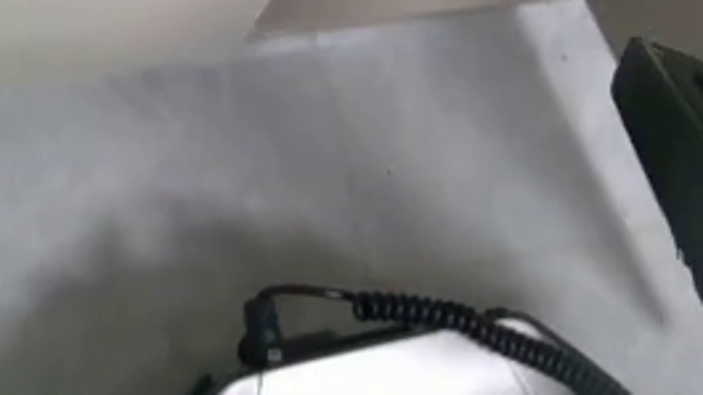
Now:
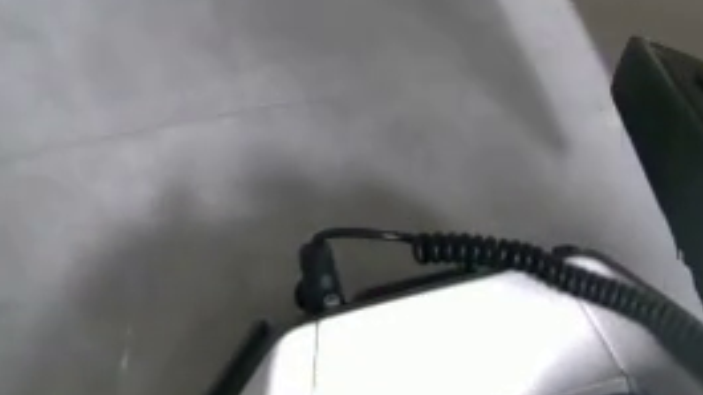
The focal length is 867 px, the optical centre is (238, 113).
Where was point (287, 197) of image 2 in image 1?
hidden
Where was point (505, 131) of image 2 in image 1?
[602, 301]
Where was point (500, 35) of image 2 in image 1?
[596, 208]
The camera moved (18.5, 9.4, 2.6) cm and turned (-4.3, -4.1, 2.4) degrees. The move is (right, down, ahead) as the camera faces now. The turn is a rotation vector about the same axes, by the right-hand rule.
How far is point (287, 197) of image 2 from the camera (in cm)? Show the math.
Match in image 1: hidden, so can't triangulate
Estimated depth ≈ 80.2 cm
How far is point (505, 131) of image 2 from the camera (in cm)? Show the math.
Match in image 1: (602, 301)
Lens distortion: small
With the camera's turn undone = (602, 301) rotated by (4.3, 4.1, -2.4) degrees = (679, 222)
Parallax in x = 679 - 505 = 174 px
Pixels from centre = 679 - 238 = 441 px
Depth = (focal length * move right - pixels from centre * move ahead) / parallax = (867 * 18.5 - 441 * 2.6) / 174 = (16039.5 - 1146.6) / 174 = 14892.9 / 174 = 85.6 cm
